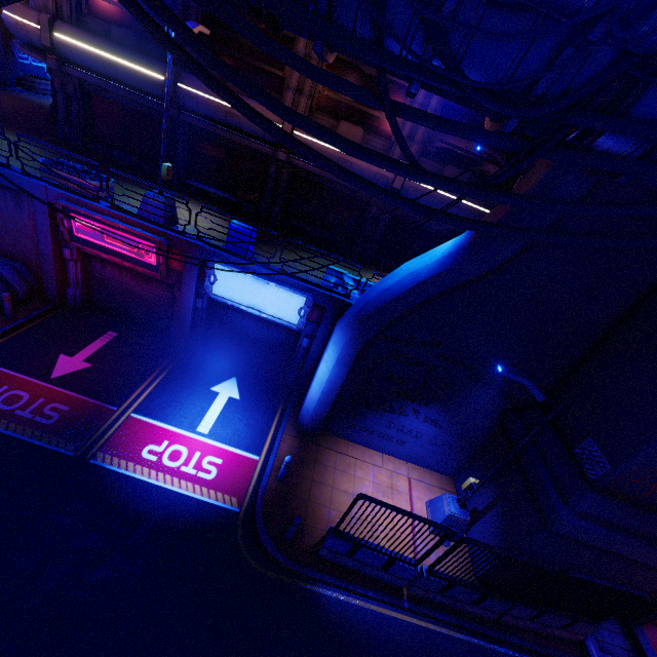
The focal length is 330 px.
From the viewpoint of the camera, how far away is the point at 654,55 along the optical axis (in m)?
3.60

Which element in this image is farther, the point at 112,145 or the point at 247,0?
the point at 112,145

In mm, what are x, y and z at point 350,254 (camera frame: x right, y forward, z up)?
(1115, 16594, 3760)

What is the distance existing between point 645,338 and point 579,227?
3148mm

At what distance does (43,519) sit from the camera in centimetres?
768

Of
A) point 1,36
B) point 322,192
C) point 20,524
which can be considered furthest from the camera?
point 1,36

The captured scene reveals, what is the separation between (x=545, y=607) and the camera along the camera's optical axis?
342 inches

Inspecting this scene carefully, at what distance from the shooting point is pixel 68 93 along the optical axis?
583 inches

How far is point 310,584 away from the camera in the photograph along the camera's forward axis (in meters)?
8.43

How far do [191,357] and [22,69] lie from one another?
24.6 m

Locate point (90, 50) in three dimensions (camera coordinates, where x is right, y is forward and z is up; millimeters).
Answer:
(-9478, 13102, 11075)

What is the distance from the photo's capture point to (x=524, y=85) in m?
4.48

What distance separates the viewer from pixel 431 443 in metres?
11.9

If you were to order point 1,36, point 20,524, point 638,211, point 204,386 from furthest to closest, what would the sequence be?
point 1,36, point 204,386, point 20,524, point 638,211

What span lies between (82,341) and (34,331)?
1571 millimetres

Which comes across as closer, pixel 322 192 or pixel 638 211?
pixel 638 211

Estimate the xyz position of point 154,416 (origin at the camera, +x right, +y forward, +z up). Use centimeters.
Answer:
(-571, 1078, -288)

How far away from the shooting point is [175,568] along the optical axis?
306 inches

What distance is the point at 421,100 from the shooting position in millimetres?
13055

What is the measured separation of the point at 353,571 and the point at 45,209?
48.9ft

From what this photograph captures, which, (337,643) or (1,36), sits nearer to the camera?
(337,643)

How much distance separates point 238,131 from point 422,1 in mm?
12444

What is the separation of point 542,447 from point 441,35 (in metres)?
9.84
